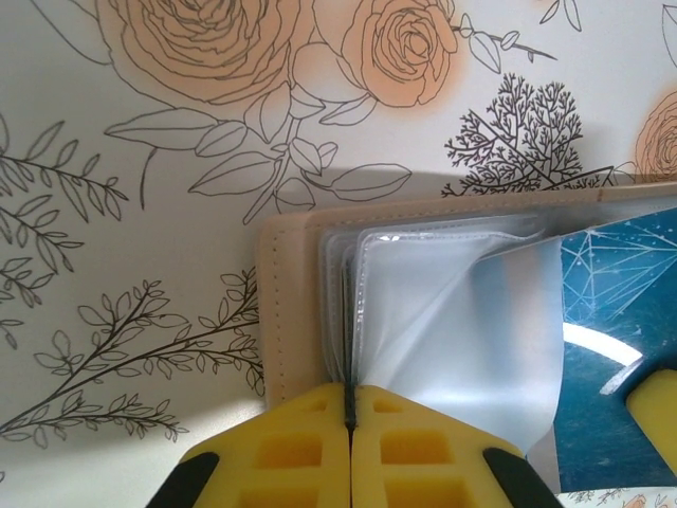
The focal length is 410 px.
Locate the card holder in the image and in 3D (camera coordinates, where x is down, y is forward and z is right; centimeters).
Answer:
[288,318], at (1.5, 9.5, -1.2)

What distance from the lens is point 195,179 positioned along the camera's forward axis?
0.08 m

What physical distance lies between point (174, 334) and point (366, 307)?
42mm

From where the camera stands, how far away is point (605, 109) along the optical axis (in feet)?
0.39

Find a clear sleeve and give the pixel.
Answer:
(455, 318)

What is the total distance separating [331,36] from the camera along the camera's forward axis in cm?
8.5

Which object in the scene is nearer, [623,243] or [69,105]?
[69,105]

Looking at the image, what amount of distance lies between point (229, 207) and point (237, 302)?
0.069 feet

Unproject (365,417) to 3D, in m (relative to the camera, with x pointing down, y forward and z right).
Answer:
(0.029, 0.073, 0.004)

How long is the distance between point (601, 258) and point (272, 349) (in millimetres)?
85

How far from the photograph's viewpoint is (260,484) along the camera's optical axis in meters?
0.06

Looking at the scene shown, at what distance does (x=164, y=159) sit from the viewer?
79 millimetres

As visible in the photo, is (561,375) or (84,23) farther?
(561,375)

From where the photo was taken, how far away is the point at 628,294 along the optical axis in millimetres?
108

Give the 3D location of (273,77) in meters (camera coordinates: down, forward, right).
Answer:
(-0.036, 0.083, -0.014)

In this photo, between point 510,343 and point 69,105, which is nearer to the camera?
point 69,105

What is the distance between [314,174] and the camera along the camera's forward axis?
3.58 inches

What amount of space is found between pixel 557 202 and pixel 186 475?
0.376 ft

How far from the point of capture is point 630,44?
0.380 ft
